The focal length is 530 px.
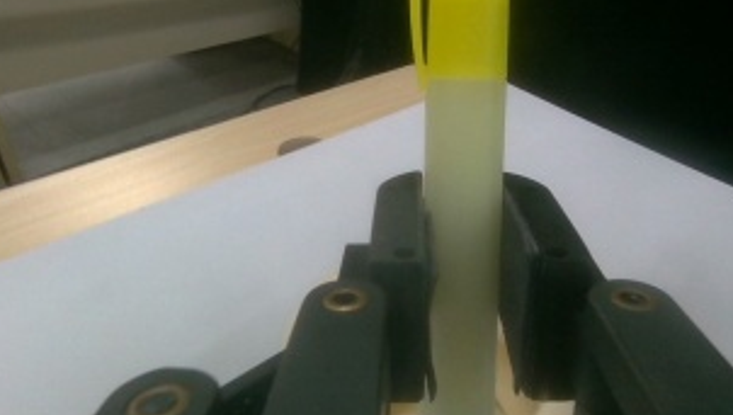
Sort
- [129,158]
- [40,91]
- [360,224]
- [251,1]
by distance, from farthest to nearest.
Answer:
[40,91] > [251,1] > [129,158] > [360,224]

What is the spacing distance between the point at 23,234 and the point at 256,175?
0.15 meters

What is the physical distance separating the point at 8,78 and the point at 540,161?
4.349ft

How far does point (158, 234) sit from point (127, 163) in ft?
0.40

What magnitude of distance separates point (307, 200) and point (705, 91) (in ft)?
2.32

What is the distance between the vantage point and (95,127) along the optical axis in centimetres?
163.8

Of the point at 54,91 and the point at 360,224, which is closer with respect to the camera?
the point at 360,224

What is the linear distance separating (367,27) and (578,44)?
30.09 inches

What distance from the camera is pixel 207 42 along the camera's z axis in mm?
1617

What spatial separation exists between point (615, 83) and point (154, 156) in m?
0.75

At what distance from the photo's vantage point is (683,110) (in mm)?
802

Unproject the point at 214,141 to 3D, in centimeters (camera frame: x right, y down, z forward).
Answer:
(-13.2, -5.8, 47.3)

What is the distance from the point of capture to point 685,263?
362 mm

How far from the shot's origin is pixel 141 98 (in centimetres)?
180.1

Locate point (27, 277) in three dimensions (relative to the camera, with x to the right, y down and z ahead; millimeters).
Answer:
(-188, 39, 309)

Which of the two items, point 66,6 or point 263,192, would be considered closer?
point 263,192

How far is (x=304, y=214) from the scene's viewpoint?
37.1 cm

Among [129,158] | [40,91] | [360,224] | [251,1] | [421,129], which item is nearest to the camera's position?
[360,224]

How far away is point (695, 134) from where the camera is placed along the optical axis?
801 millimetres

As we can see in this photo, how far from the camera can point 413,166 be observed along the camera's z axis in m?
0.43

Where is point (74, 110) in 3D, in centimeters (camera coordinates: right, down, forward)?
(-90.4, -30.3, 169.2)

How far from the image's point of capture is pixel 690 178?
45.2cm
